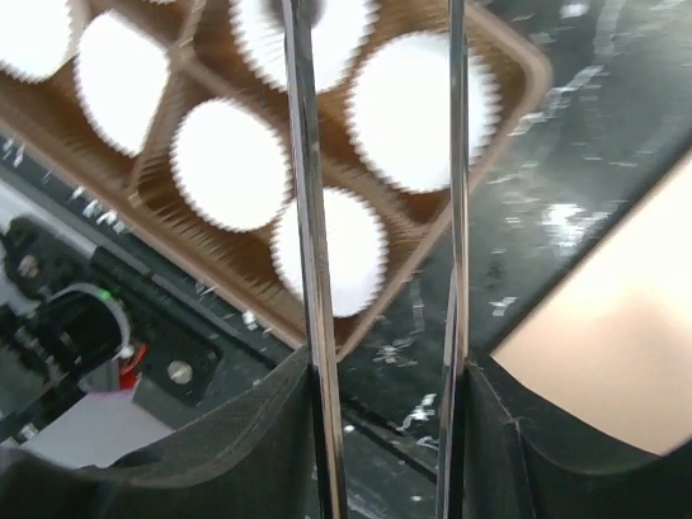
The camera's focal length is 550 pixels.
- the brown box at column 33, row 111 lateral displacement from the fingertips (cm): left by 21.5
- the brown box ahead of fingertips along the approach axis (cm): 21.4
